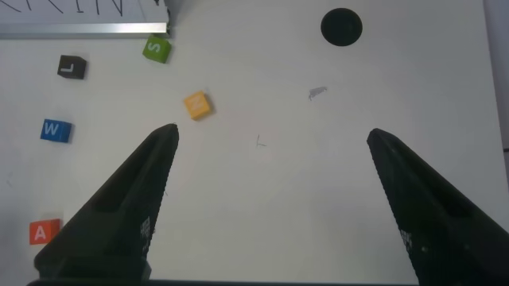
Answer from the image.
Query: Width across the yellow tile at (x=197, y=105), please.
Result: 34 millimetres.
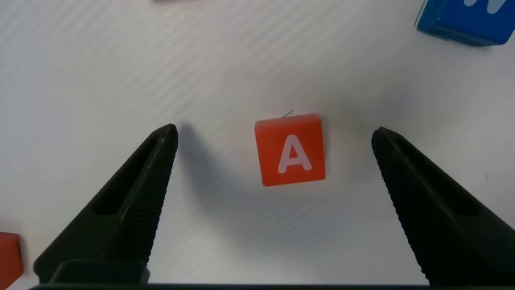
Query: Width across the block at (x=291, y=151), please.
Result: 29 millimetres.
